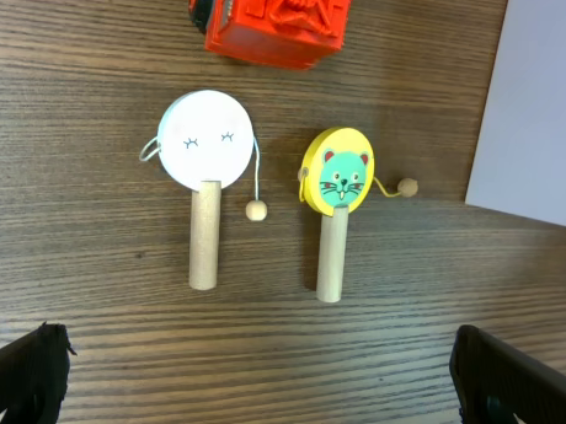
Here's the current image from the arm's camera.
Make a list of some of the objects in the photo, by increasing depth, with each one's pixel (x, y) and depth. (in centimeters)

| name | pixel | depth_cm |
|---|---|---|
| white rattle drum | [204, 140] | 19.7 |
| yellow rattle drum | [336, 172] | 21.8 |

